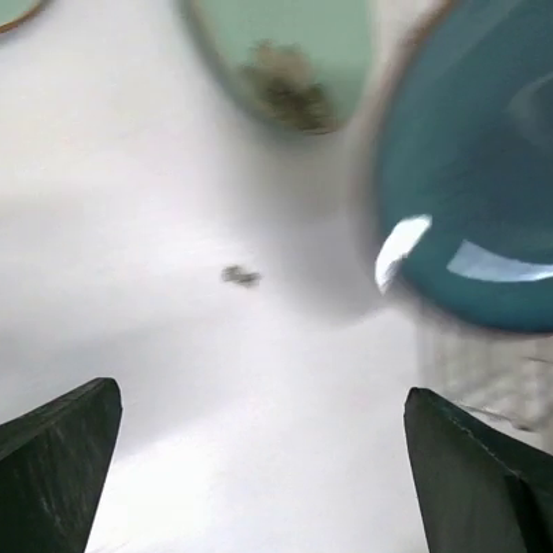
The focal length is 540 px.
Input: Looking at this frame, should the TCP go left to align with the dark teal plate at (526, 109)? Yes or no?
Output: No
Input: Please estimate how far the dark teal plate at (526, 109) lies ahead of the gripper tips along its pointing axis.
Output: Something like 0.169m.
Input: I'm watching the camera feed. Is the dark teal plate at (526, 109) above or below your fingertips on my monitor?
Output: In the photo, the dark teal plate at (526, 109) is above the fingertips.
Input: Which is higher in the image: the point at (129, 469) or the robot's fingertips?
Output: In the image, the robot's fingertips appear higher than the point at (129, 469).
